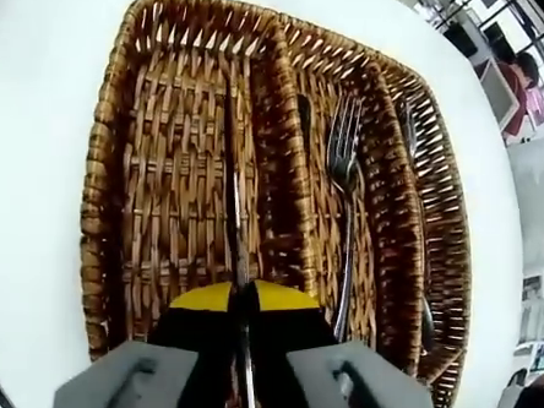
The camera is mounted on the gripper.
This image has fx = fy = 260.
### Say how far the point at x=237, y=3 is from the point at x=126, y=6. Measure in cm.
Looks like 10.5 centimetres.

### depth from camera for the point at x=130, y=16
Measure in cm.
8.5 centimetres or so.

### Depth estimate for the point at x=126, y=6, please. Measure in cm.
It's about 13.5 centimetres away.

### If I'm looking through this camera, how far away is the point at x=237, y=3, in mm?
Looks like 114 millimetres.

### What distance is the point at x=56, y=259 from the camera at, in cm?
9.7 centimetres.

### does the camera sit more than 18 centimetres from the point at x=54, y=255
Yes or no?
no

